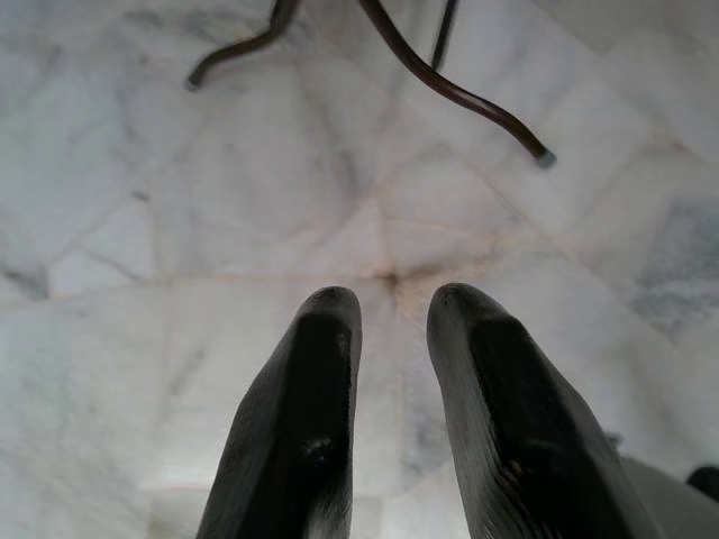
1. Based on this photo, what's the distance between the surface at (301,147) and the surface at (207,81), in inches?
approximately 9.1 inches
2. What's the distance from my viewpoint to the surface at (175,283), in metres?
approximately 0.760 metres
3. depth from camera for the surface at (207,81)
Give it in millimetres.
approximately 850 millimetres
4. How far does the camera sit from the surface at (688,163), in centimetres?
approximately 78.0 centimetres
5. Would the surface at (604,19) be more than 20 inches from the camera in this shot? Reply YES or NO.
YES
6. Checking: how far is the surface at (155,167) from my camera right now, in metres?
approximately 0.822 metres
